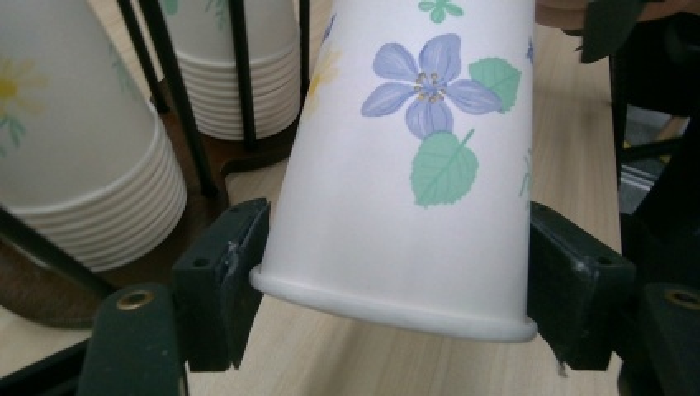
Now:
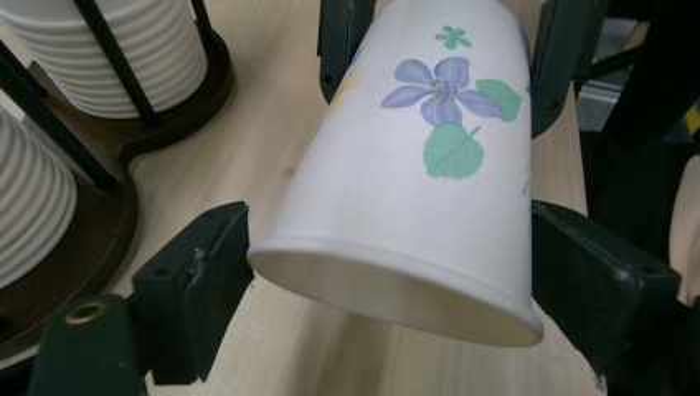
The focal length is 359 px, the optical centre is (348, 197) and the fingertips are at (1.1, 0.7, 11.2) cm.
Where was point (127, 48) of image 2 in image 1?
[255, 86]
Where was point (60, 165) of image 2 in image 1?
[181, 171]
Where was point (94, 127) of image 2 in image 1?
[205, 144]
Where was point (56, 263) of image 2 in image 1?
[165, 252]
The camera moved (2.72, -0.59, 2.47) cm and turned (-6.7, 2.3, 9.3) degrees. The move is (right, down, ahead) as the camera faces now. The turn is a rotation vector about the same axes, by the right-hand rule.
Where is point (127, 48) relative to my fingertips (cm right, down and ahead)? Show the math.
Match in image 1: (255, 86)
Lens distortion: small
With the camera's turn undone = (255, 86) rotated by (6.7, -2.3, -9.3) degrees = (214, 55)
Parallax in x = 214 - 127 = 87 px
Pixels from centre = 214 - 348 = -134 px
Depth = (focal length × move right - pixels from centre × move ahead) / parallax = (359 × 2.72 - (-134) × 2.47) / 87 = (976.48 - (-330.98)) / 87 = 1307.46 / 87 = 15.0 cm
Right of the camera = (x - centre x) × depth / focal length = (127 - 348) × 15.0 / 359 = -9.2 cm
Down from the camera = (y - centre y) × depth / focal length = (48 - 197) × 15.0 / 359 = -6.2 cm
From the fingertips = (right, down, depth) - fingertips = (-9.2, -6.2, 15.0) - (1.1, 0.7, 11.2) = (-10.3, -6.9, 3.8) cm
Between the fingers? no
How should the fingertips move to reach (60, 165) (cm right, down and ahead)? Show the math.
Match in image 1: (181, 171)
Lens distortion: small
With the camera's turn undone = (181, 171) rotated by (6.7, -2.3, -9.3) degrees = (156, 157)
Parallax in x = 156 - 60 = 96 px
Pixels from centre = 156 - 348 = -192 px
Depth = (focal length × move right - pixels from centre × move ahead) / parallax = (359 × 2.72 - (-192) × 2.47) / 96 = (976.48 - (-474.24)) / 96 = 1450.72 / 96 = 15.1 cm
Right of the camera ≈ -12.3 cm
Down from the camera ≈ -1.3 cm
From the fingertips = (right, down, depth) - fingertips = (-12.3, -1.3, 15.1) - (1.1, 0.7, 11.2) = (-13.4, -2.0, 3.9) cm
Between the fingers? no
